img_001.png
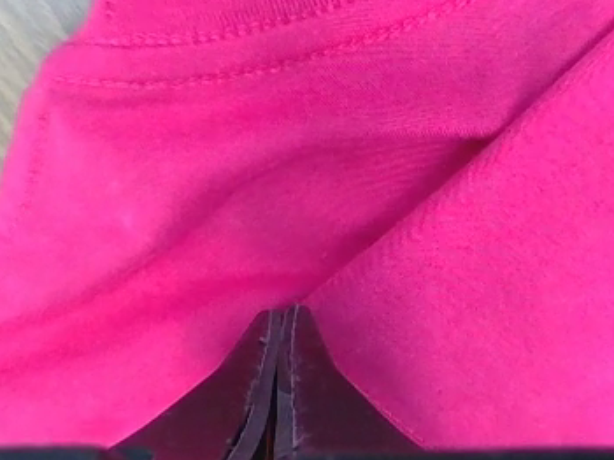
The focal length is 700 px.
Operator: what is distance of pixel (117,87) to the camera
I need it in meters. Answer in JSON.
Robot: {"estimate_m": 0.143}
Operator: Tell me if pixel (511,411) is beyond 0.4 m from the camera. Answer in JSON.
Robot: {"estimate": false}
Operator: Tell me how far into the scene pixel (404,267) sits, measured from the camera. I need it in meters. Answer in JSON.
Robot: {"estimate_m": 0.148}
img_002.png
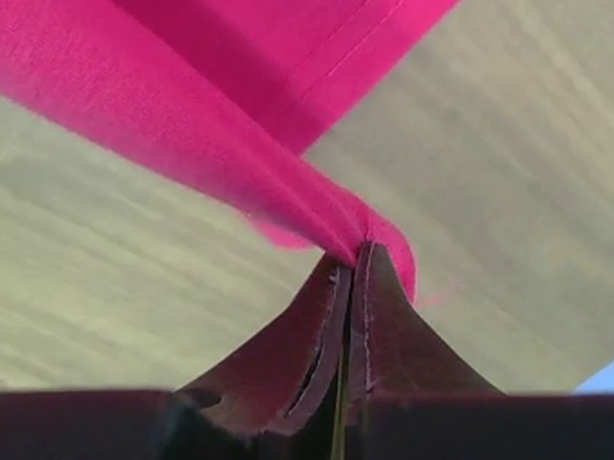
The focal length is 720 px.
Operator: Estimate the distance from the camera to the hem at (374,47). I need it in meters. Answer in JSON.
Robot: {"estimate_m": 0.185}
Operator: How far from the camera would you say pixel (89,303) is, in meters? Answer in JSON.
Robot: {"estimate_m": 0.227}
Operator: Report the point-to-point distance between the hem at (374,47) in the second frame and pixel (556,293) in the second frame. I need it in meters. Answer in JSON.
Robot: {"estimate_m": 0.138}
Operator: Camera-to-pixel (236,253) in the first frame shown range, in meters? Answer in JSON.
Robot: {"estimate_m": 0.157}
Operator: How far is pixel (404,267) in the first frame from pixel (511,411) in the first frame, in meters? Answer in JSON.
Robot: {"estimate_m": 0.042}
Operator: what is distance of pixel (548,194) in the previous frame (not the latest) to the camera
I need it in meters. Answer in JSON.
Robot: {"estimate_m": 0.141}
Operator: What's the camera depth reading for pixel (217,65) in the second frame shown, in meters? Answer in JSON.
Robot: {"estimate_m": 0.181}
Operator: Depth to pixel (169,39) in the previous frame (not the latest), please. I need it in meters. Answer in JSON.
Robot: {"estimate_m": 0.140}
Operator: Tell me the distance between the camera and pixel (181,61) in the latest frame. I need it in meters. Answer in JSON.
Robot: {"estimate_m": 0.166}
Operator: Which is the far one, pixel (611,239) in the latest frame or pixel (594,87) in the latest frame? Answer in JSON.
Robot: {"estimate": "pixel (611,239) in the latest frame"}
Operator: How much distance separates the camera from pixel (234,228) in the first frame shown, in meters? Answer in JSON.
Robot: {"estimate_m": 0.155}
